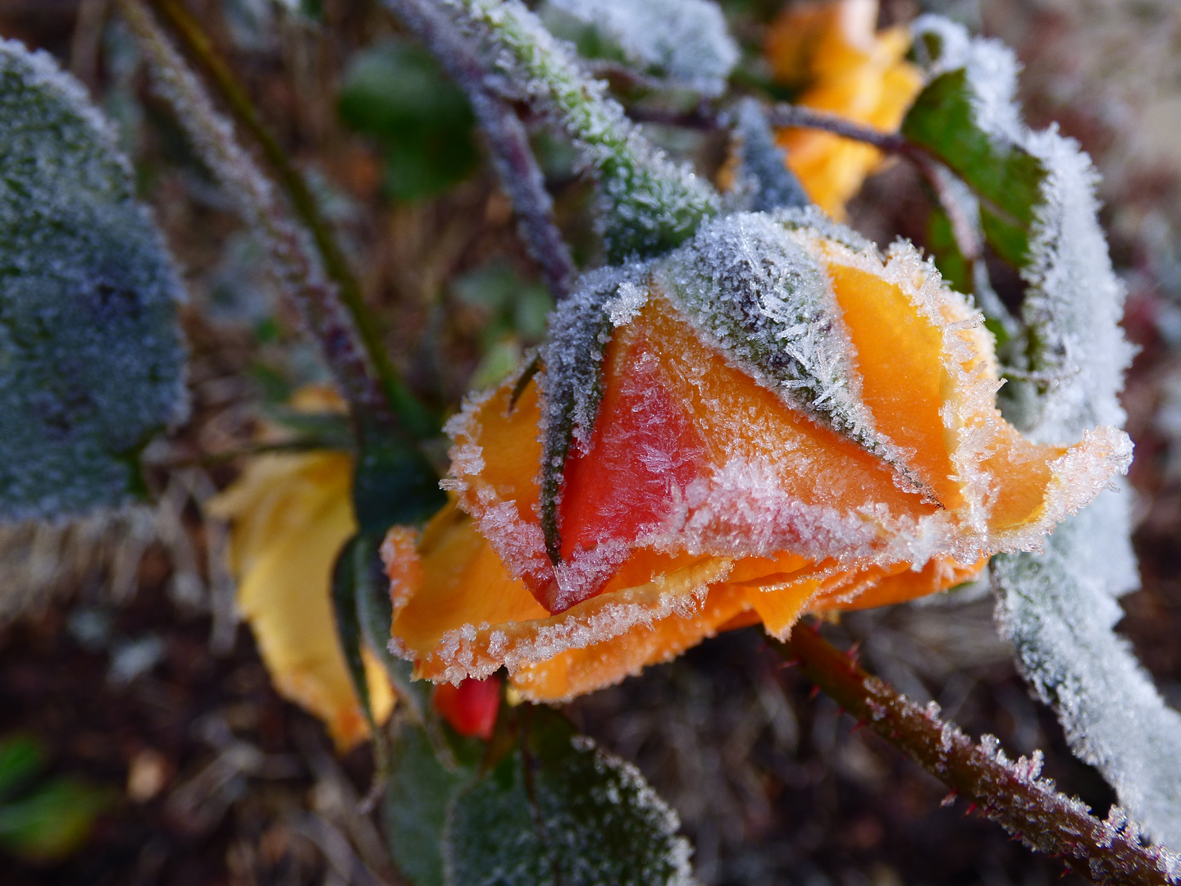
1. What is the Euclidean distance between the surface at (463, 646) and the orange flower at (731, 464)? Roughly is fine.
3 cm
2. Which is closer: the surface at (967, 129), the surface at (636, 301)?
the surface at (636, 301)
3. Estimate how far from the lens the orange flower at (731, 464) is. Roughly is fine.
7 cm
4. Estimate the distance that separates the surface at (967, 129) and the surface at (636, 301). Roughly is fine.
5 cm
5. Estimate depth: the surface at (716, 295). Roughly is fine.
8 cm
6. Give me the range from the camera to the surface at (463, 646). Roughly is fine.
8 cm
